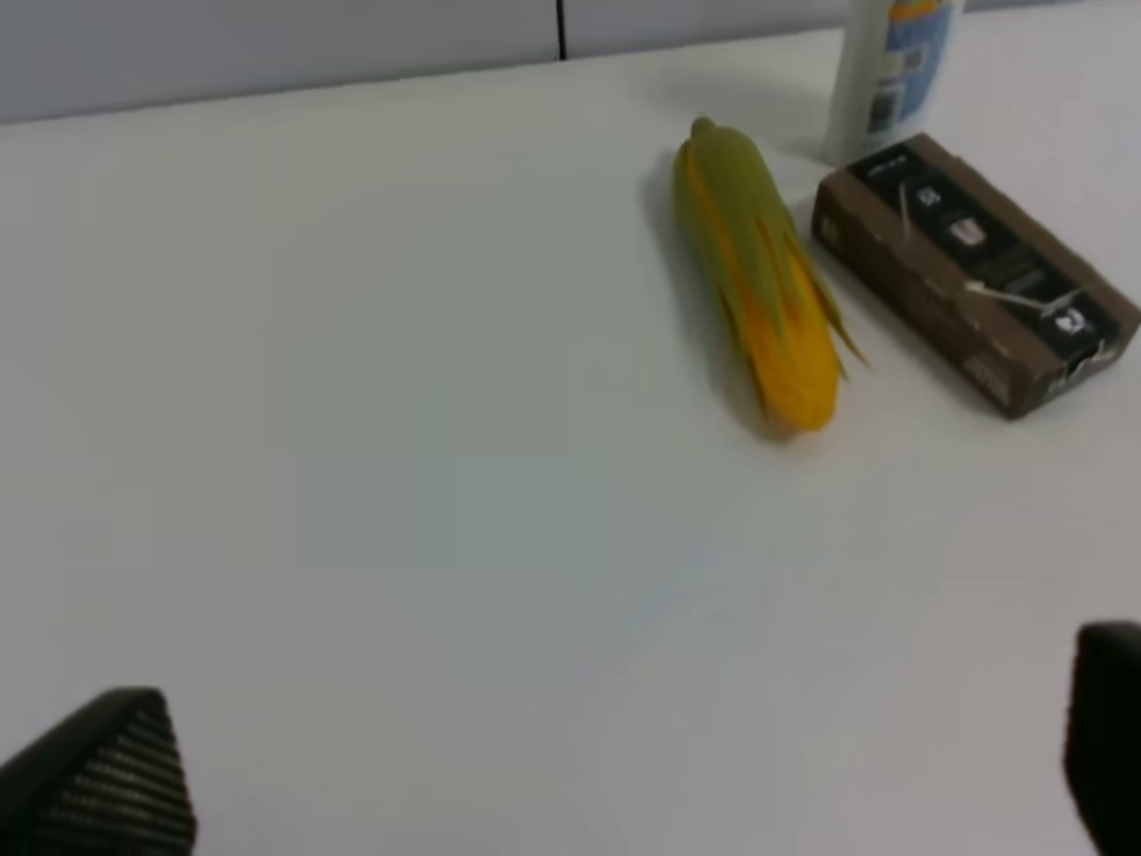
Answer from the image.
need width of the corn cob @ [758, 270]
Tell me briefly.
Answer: The real width of the corn cob @ [758, 270] is roughly 5.1cm.
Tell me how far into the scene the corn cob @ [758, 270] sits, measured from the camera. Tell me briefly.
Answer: The corn cob @ [758, 270] sits 52.6cm from the camera.
